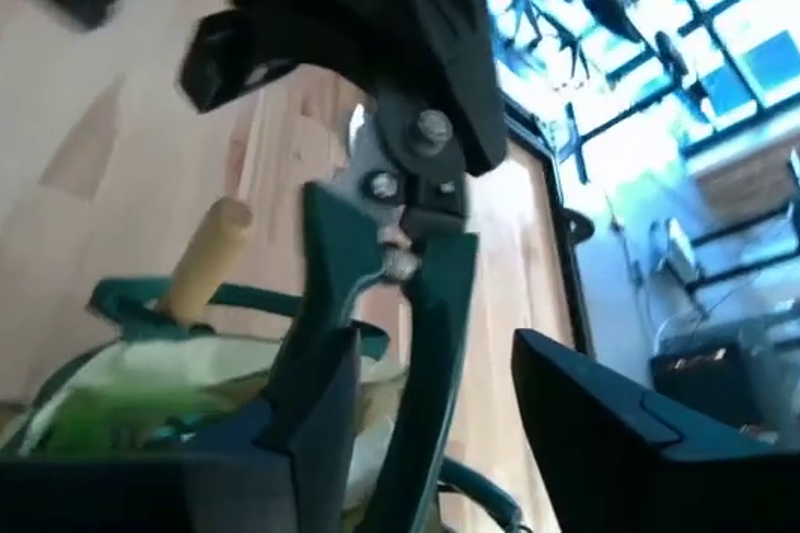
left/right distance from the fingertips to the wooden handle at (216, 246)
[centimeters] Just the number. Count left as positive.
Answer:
+7.3
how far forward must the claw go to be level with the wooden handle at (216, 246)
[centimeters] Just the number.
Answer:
6.4
